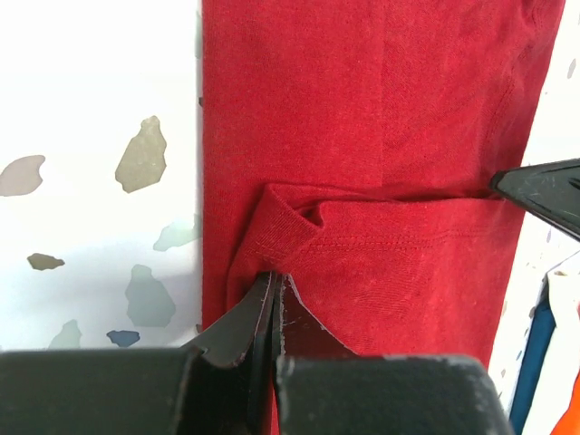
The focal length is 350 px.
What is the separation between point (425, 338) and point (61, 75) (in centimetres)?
22.7

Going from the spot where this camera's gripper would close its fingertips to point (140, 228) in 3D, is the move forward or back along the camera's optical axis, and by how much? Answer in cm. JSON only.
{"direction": "back", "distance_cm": 3.1}

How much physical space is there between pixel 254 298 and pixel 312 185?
5.8 centimetres

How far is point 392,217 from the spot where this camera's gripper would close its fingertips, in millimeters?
65

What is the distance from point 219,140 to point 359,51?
7.0 centimetres

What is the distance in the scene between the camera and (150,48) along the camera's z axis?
0.345 ft

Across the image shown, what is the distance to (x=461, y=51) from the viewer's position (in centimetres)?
18.7

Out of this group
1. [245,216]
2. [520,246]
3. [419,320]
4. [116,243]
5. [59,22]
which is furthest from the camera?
[520,246]

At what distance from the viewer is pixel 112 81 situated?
4.00 inches

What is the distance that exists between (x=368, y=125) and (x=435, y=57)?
0.058 m

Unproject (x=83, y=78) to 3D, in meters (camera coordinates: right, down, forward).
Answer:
(-0.059, -0.040, 0.097)

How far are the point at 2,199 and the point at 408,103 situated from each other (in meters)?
0.163

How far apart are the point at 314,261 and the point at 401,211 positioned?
5.3 cm

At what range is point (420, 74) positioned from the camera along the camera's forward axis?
0.565ft

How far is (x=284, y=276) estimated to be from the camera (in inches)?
5.30

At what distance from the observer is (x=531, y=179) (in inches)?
8.07

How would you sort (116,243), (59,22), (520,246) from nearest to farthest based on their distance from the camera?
(59,22) < (116,243) < (520,246)

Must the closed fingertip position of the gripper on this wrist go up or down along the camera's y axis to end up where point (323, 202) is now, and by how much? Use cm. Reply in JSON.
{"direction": "up", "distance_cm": 3.2}

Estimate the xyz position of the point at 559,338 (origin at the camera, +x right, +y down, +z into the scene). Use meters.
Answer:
(0.305, 0.136, 0.403)

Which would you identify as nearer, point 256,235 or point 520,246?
point 256,235

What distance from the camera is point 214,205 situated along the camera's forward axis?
12.8cm

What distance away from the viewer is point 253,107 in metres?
0.127

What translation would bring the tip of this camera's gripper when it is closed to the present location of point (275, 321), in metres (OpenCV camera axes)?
(0.003, 0.002, -0.056)

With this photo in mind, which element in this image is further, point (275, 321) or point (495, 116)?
point (495, 116)

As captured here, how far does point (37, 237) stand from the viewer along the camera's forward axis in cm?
10.0

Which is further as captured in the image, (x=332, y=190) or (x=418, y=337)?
(x=418, y=337)

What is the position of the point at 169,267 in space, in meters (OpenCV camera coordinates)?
(-0.046, 0.017, 0.127)
